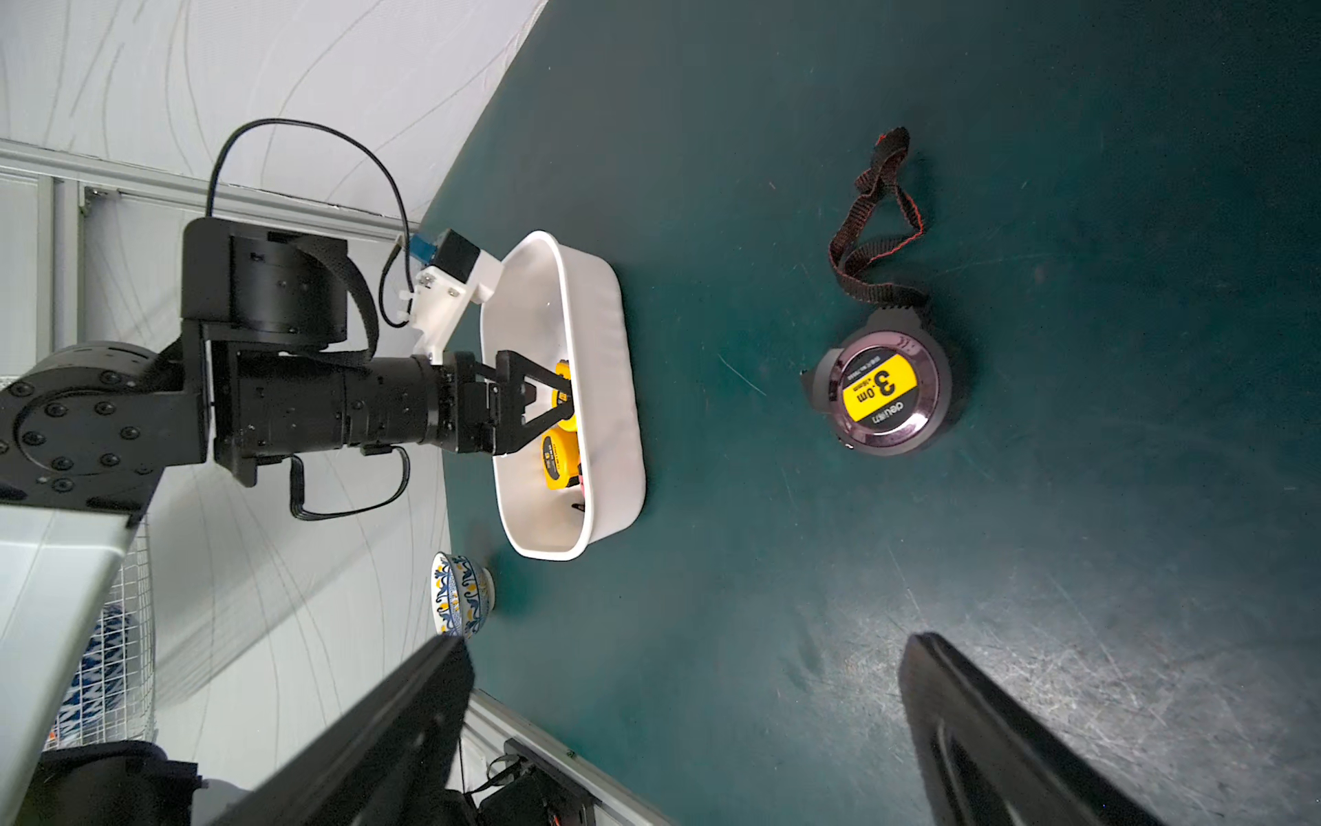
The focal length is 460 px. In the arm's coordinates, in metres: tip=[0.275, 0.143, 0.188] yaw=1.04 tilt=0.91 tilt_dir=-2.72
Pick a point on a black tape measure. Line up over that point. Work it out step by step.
Black tape measure: at (878, 385)
Spot straight below the gripper: (955, 524)
Error right in the picture ≈ -0.020 m
Error up in the picture ≈ 0.060 m
Picture right, in the arm's axes = (cos(yaw), sin(yaw)) = (cos(1.04), sin(1.04)) = (0.506, 0.862)
Picture up, in the arm's axes = (-sin(yaw), cos(yaw)) = (-0.862, 0.506)
Move = error right × picture right + error up × picture up = -0.020 × (0.506, 0.862) + 0.060 × (-0.862, 0.506) = (-0.062, 0.013) m
Goal = tip + move = (0.275, 0.143) + (-0.062, 0.013) = (0.213, 0.156) m
Distance to move = √((-0.062)² + 0.013²) = 0.063 m
Already lined up (within 0.02 m)? 0.063 ≥ 0.02, so no
